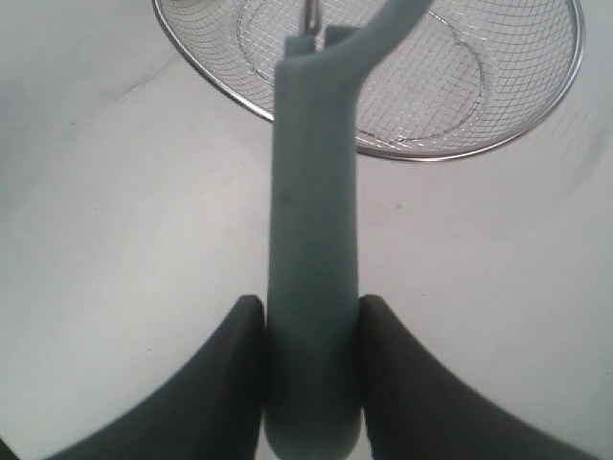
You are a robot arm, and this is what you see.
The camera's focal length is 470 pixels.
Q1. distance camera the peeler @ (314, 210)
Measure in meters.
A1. 0.107 meters

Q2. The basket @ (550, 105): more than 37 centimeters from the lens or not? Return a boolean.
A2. False

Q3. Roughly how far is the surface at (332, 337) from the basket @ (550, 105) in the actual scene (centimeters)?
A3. 22.8 centimeters

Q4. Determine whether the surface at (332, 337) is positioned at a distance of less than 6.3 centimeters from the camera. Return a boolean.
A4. False

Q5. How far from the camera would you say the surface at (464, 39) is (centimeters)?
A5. 35.8 centimeters

